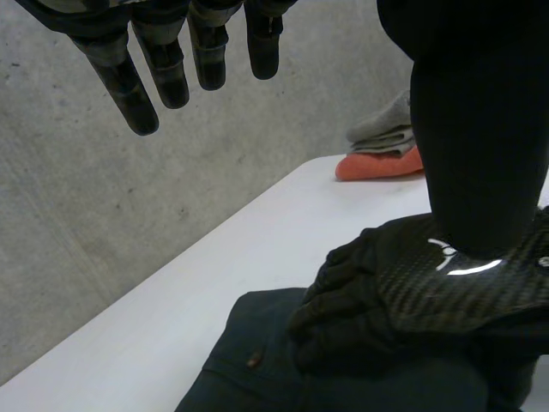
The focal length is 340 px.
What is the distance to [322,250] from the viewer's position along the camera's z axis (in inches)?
19.97

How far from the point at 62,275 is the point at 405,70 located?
58.00 inches

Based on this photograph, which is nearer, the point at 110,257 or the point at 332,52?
the point at 110,257

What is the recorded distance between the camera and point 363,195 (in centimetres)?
62.6

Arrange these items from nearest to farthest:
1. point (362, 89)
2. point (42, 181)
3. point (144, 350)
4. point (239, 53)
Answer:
point (144, 350), point (42, 181), point (239, 53), point (362, 89)

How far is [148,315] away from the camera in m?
0.532

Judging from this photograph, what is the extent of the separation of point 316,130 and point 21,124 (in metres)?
0.747

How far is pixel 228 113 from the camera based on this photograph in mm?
814

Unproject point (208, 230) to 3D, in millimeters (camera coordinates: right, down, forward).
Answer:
(-154, 50, 780)

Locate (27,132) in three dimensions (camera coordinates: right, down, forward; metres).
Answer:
(-0.400, -0.123, 0.539)

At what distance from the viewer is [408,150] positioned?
593 millimetres

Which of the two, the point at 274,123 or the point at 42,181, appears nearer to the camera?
the point at 42,181

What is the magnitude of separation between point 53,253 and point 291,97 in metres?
0.704

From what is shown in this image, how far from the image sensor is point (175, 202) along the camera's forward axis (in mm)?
721

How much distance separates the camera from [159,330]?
48.0 centimetres

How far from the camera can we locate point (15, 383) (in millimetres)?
509

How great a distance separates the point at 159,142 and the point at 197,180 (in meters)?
0.116

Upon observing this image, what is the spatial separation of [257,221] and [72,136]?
375mm

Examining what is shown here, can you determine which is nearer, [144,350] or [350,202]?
[144,350]

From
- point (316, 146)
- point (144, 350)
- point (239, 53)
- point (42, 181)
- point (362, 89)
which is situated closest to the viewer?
point (144, 350)

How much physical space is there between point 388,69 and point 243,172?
87.7 centimetres

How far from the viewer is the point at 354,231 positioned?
520 mm

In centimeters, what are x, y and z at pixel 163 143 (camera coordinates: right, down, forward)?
(-23.3, -13.6, 70.0)
